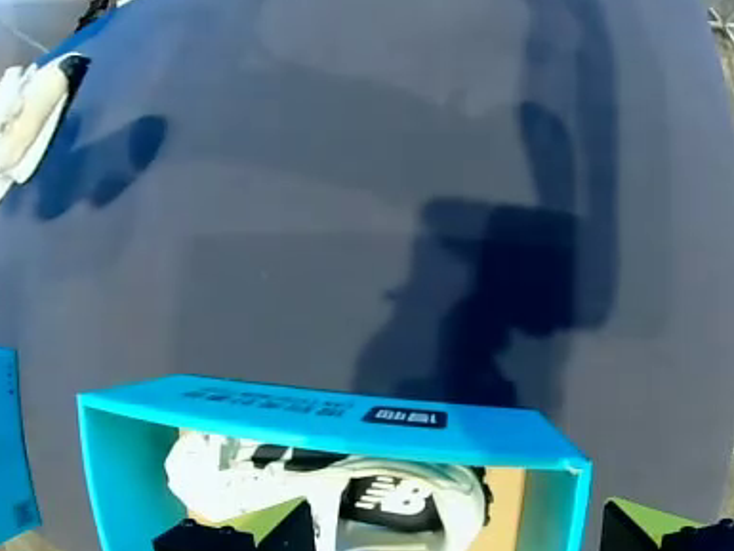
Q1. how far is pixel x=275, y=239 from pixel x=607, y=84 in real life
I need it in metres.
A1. Roughly 0.372 metres in a straight line.

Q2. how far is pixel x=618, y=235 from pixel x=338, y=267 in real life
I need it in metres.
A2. Roughly 0.258 metres in a straight line.

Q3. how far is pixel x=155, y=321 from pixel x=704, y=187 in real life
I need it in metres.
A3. Roughly 0.600 metres in a straight line.

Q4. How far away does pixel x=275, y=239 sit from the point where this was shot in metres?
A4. The depth is 0.383 metres.

